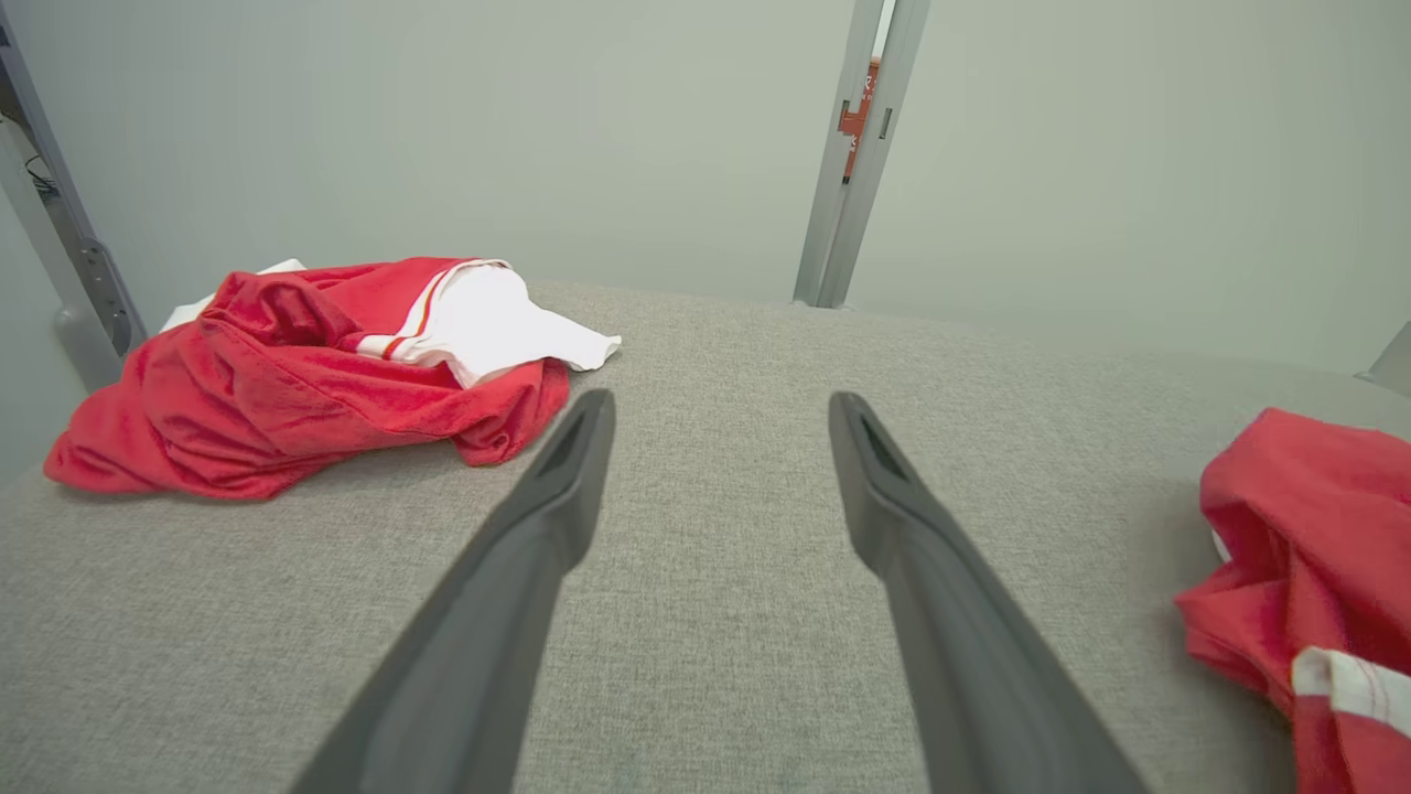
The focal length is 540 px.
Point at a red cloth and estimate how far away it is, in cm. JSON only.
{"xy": [247, 400], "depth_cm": 20.3}
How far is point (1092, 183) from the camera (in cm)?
67.9
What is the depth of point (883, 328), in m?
0.431
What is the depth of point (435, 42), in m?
0.583
